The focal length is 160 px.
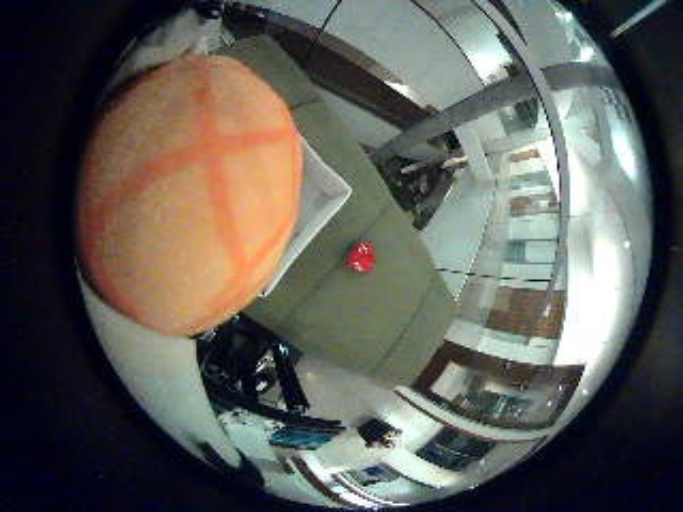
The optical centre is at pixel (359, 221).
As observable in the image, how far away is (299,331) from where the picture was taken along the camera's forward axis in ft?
1.55

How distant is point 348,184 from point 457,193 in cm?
462.5

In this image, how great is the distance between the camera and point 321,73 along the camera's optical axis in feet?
9.18

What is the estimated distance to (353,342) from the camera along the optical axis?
57.3 cm

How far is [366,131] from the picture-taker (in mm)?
4443

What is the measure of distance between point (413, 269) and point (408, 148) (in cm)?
502.3

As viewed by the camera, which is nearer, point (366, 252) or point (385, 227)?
point (366, 252)

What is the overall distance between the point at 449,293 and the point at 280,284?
43.06 inches

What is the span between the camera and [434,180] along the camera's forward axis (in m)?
5.75

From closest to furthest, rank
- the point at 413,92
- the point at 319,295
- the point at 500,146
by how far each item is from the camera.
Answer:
the point at 319,295, the point at 413,92, the point at 500,146

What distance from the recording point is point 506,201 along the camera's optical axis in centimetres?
292.1

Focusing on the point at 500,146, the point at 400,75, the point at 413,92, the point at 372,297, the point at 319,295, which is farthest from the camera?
the point at 500,146

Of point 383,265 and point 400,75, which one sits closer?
point 383,265

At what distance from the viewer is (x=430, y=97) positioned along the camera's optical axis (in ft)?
11.11

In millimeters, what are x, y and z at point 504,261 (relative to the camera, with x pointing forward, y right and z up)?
(2088, 2424, -776)

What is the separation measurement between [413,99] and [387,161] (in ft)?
7.03

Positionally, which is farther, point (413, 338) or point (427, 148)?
point (427, 148)

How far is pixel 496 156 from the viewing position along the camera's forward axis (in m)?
4.33

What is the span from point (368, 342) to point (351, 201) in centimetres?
63.6

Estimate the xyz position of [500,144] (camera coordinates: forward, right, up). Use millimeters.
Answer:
(4177, 4846, 2506)

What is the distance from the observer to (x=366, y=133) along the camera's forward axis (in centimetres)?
452.8

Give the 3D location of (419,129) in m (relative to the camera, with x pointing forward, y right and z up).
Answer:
(4.248, 1.695, 2.553)

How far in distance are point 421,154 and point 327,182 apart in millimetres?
5938
